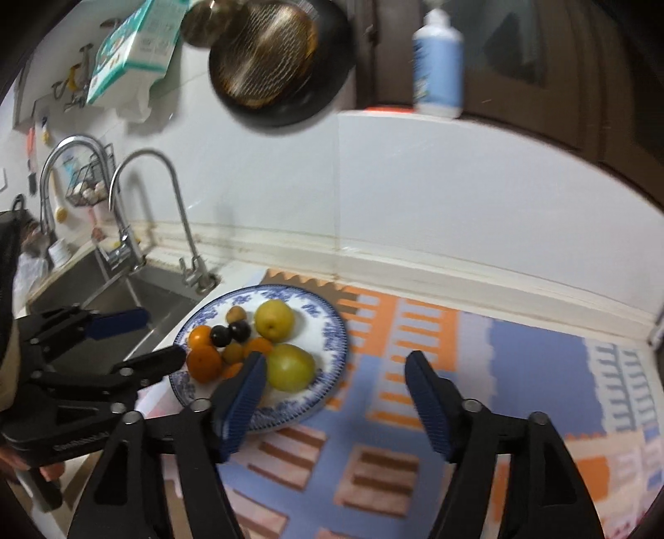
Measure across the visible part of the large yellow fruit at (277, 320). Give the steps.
Actual size ≈ 4.7 cm
Opposite edges: (256, 309), (292, 329)
Apparent size = √((292 − 256)² + (329 − 309)²) = 41 px
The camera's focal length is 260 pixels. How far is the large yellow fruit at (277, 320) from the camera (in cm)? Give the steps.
Distance from the camera = focal length × actual size ÷ apparent size = 260 × 4.7 ÷ 41 = 29.8 cm
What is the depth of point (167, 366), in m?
0.122
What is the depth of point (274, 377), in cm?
22.0
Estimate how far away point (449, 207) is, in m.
0.295
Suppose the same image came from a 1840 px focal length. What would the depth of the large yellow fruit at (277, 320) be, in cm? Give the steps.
Distance from the camera = focal length × actual size ÷ apparent size = 1840 × 4.7 ÷ 41 = 210.9 cm
